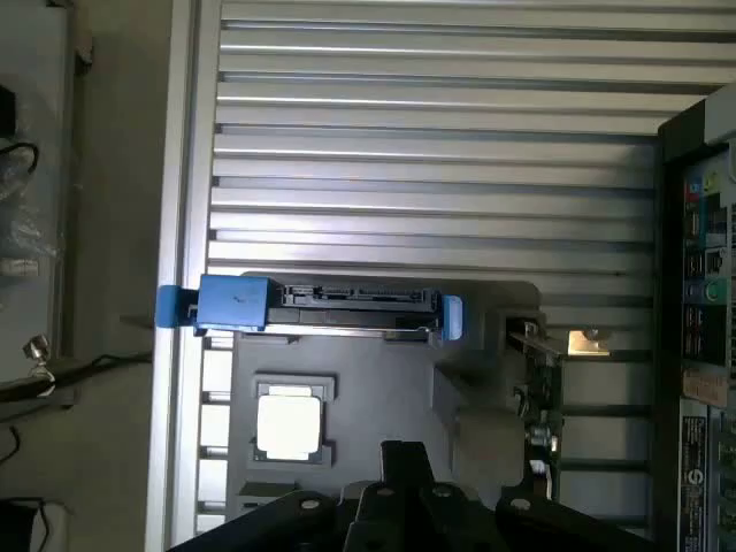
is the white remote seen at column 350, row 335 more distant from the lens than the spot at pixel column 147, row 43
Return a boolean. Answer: There isn't a white remote in this view.
The spot at pixel column 66, row 349 is how far from the camera? A rough figure will do. Tell me briefly. Answer: 1168 mm.
What is the depth value of the spot at pixel column 56, row 234? A rough figure will do. Tell me briefly. Answer: Estimated at 1070 mm.
At which pixel can you see any holder, and how far away, in mm? Answer: column 380, row 380, 324 mm
how far the spot at pixel column 335, row 138 from the table seen at column 437, row 127
A rough figure will do. Tell me briefly. Answer: Around 77 mm, point to point.
